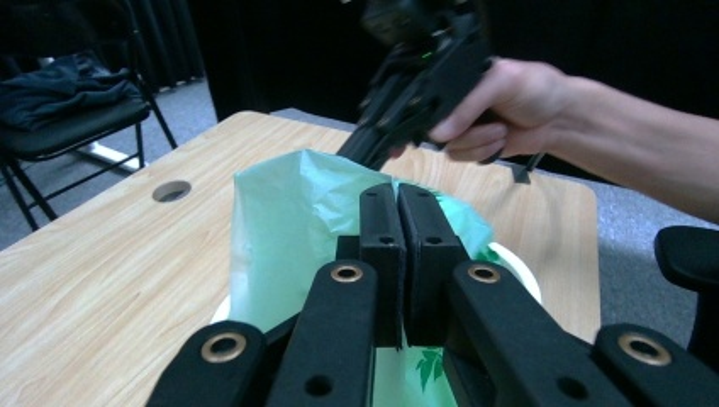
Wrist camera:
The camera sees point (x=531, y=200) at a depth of 0.47 meters.
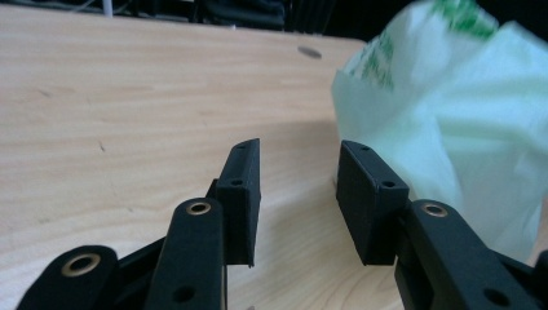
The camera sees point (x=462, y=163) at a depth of 0.16 meters.
